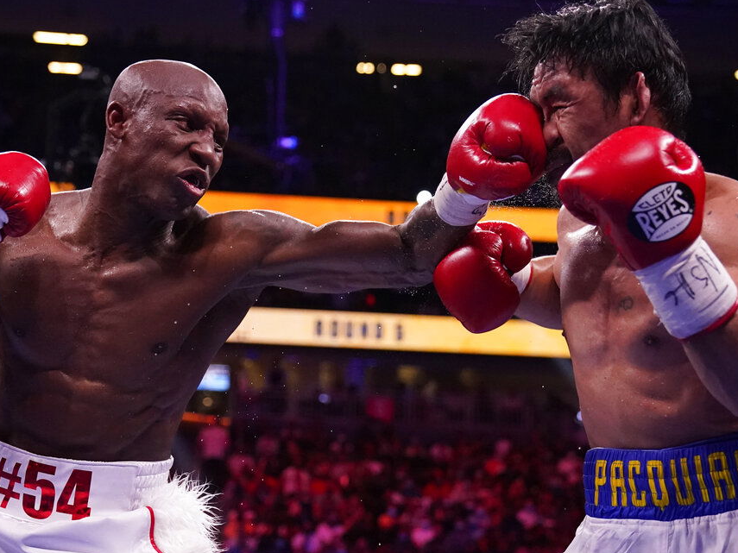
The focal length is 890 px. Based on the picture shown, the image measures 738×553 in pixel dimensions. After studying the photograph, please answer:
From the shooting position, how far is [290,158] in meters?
9.21

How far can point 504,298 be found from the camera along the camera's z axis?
2175mm

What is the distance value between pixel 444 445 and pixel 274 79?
14.9ft

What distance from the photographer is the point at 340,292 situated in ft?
7.81

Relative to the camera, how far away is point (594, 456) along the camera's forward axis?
183 cm

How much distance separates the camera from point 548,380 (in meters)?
10.4

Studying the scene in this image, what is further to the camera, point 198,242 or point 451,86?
point 451,86

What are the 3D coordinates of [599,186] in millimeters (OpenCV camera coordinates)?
(391, -152, 1511)

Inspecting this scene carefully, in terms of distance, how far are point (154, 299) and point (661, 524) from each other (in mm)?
1287

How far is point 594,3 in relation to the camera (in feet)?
7.05

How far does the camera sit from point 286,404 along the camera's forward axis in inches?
394

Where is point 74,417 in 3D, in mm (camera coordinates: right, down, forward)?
(-717, 345, 2144)

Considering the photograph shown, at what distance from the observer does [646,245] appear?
148cm

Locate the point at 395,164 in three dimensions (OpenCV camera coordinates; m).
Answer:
(0.28, -1.16, 9.19)

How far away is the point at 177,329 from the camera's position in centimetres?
223

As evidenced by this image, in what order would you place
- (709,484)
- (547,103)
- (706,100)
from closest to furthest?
(709,484) → (547,103) → (706,100)

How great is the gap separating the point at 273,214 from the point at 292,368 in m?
7.66

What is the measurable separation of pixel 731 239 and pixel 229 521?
8.02 meters

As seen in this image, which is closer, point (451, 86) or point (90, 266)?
point (90, 266)

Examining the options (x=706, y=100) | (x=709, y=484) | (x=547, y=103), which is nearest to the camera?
(x=709, y=484)

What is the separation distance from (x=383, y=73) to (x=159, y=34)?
8.15 feet

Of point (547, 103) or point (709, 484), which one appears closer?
point (709, 484)

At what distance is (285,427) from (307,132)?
3287 mm
